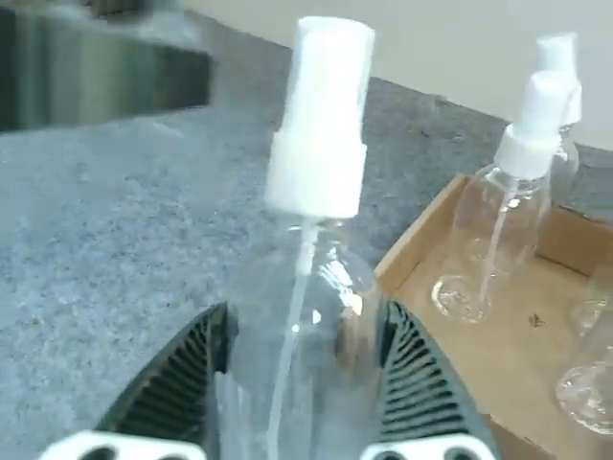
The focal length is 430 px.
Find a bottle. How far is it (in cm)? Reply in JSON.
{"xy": [505, 201], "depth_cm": 20.9}
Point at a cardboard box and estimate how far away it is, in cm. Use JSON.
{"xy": [510, 356], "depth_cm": 24.3}
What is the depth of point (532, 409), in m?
0.222
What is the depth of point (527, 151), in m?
0.184
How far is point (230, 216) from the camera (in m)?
0.329
